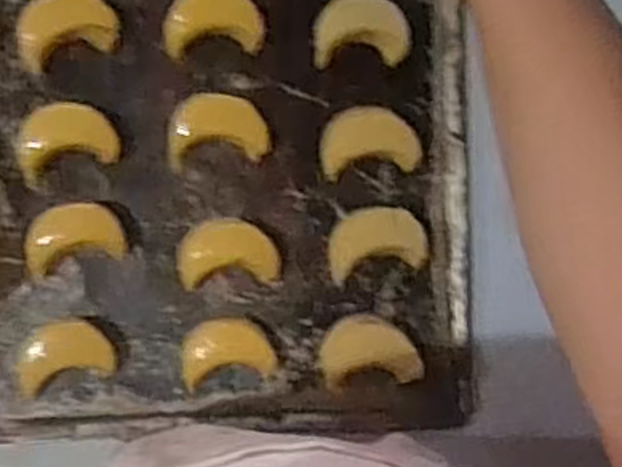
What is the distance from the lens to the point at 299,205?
0.616 metres

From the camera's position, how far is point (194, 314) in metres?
0.601

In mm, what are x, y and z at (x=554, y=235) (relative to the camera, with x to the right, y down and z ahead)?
(102, 1, 386)

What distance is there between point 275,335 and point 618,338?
28.3cm

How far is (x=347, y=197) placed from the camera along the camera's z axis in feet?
2.034

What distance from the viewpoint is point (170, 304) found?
1.983 feet

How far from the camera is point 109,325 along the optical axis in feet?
1.935

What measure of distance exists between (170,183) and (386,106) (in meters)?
0.154

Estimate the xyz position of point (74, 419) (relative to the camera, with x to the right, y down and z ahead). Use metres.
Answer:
(-0.153, 0.120, 0.590)

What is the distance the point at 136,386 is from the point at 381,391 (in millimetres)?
161

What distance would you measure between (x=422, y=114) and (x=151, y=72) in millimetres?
185

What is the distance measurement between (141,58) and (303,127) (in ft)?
0.382

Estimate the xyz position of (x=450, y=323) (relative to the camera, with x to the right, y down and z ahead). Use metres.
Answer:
(0.093, 0.061, 0.617)

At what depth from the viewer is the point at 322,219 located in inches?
24.29

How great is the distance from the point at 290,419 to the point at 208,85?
23.0cm

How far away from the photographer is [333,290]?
61.5cm

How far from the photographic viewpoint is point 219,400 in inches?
23.57

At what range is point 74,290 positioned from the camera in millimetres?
599
